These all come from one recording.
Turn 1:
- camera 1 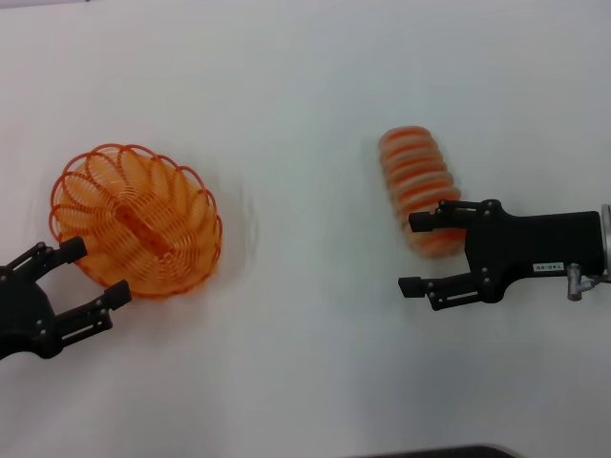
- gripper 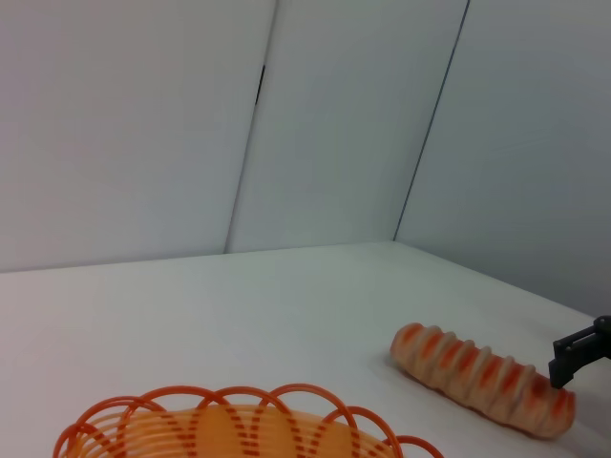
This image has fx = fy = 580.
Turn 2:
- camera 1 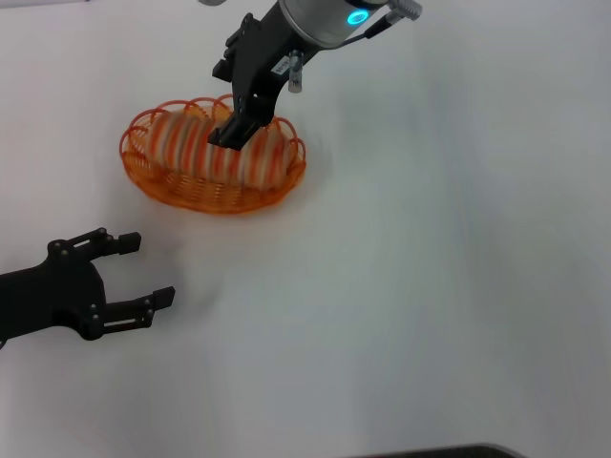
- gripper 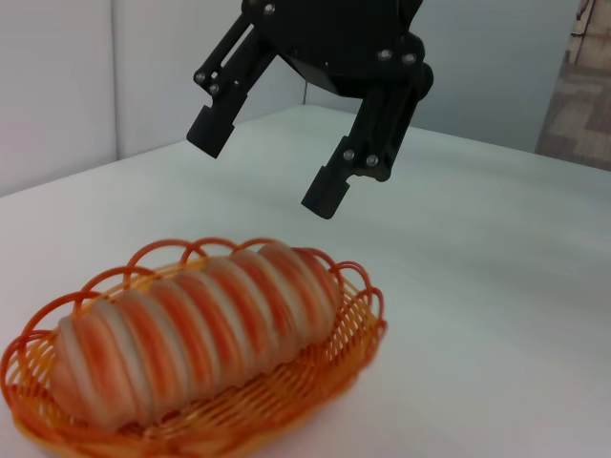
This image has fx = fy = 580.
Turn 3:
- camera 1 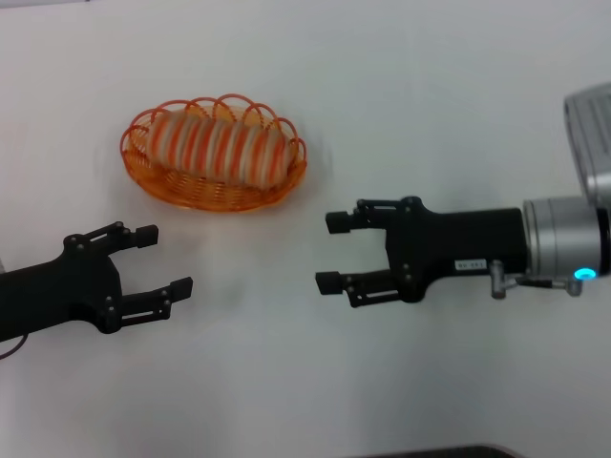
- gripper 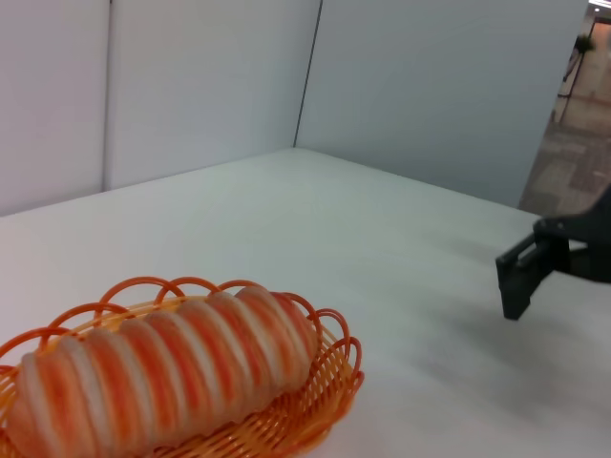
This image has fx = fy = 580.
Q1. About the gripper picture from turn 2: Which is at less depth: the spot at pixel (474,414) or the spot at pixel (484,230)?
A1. That would be the spot at pixel (474,414).

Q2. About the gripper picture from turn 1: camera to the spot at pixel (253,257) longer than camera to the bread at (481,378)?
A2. Yep

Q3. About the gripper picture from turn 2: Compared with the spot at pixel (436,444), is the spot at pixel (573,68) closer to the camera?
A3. Nope

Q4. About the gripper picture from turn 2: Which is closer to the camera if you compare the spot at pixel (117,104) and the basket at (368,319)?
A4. The closer one is the basket at (368,319).

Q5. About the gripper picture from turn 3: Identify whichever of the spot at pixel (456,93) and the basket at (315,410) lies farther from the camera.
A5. The spot at pixel (456,93) sits farther back.

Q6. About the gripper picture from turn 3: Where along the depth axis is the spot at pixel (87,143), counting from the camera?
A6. Close to 54.3 cm.

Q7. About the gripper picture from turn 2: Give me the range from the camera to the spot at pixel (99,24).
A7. I'd say 51.6 cm.

